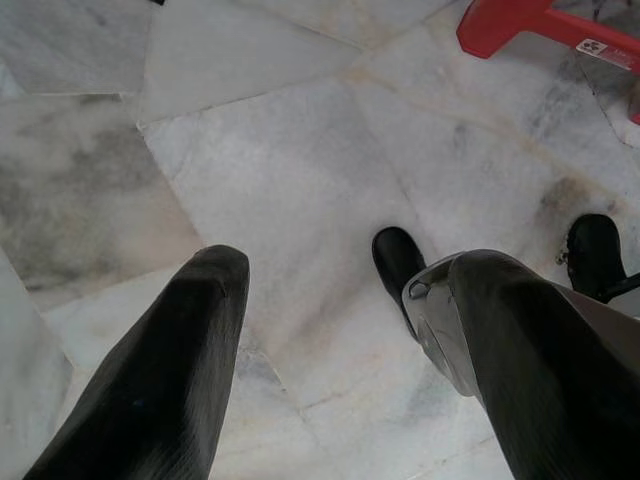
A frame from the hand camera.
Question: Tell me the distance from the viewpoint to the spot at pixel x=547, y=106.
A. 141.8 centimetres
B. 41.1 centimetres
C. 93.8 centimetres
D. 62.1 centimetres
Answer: D

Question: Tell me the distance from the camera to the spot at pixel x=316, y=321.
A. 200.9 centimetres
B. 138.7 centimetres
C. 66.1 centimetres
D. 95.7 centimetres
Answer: C

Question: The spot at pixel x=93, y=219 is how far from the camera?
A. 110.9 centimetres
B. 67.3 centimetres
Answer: B

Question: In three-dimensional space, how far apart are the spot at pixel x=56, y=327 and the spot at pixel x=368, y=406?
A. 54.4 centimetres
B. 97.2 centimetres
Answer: A

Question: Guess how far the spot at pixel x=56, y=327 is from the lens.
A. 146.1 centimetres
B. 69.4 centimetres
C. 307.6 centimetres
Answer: B

